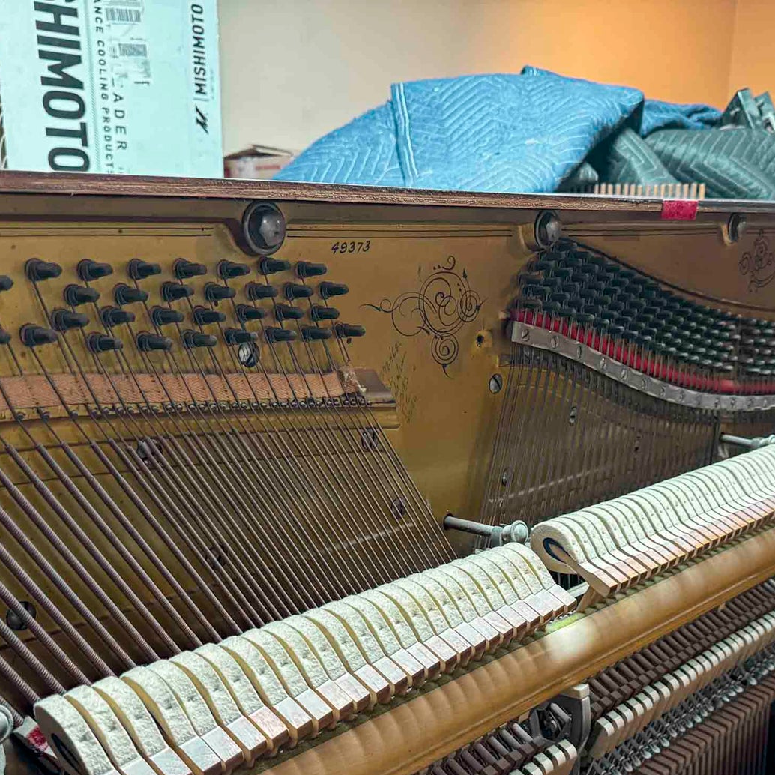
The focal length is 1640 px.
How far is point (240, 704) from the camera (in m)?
1.38
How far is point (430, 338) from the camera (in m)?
1.73
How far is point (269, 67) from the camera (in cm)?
299.7
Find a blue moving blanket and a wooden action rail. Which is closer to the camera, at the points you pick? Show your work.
Blue moving blanket: pixel (484, 133), depth ~ 250.2 cm
Wooden action rail: pixel (375, 752), depth ~ 145.8 cm
Compare the depths: 145.8 < 250.2
Closer: wooden action rail
